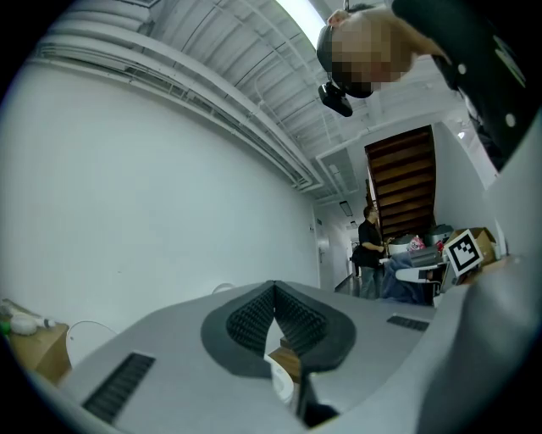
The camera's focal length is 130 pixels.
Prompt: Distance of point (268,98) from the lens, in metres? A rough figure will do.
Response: 1.18 m

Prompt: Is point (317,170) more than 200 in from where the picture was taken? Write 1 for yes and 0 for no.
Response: 0

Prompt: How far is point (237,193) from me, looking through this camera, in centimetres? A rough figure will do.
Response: 129 cm

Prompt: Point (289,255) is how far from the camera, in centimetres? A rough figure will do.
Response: 173 cm

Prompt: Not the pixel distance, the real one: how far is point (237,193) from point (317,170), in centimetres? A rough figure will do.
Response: 160 cm

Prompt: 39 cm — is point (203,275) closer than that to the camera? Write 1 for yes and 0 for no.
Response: 0

